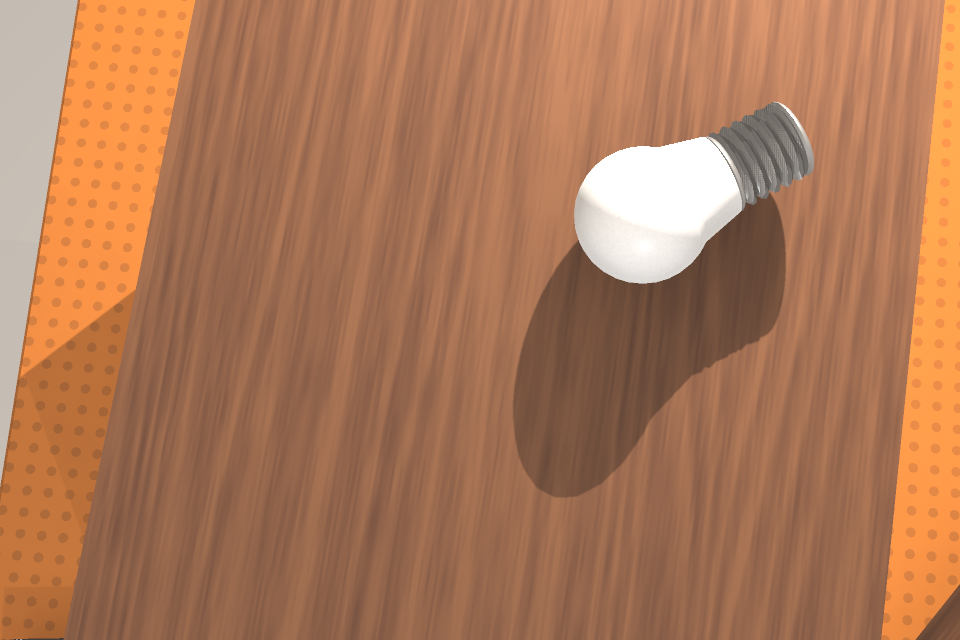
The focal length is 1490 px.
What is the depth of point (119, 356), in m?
0.784
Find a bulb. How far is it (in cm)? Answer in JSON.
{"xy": [684, 193], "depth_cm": 43.7}
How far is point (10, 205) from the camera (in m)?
1.514
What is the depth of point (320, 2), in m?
0.491
